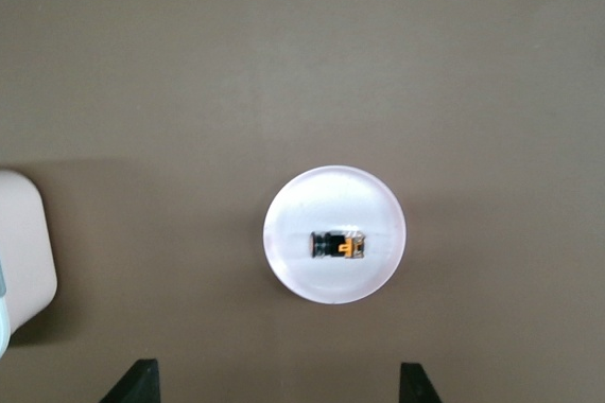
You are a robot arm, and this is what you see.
Sideways, where's the white box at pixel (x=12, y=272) compared to the fingertips in inches? No need to be exact. Spell it out.

left thirteen inches

How far forward, along the gripper's axis, is the white box from the tips of the jaws in inches? No need to be exact. Spell it out.

twelve inches

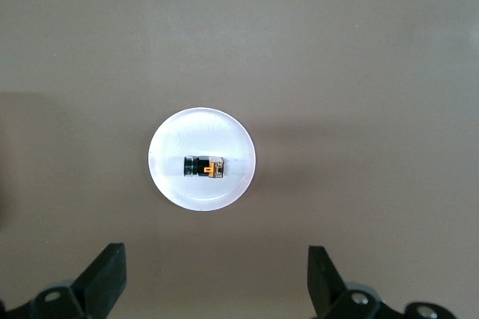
How far forward, along the gripper's axis, is the plate at pixel (x=196, y=130) from the tips of the jaws in inches? No need to be exact. Spell it out.

fifteen inches

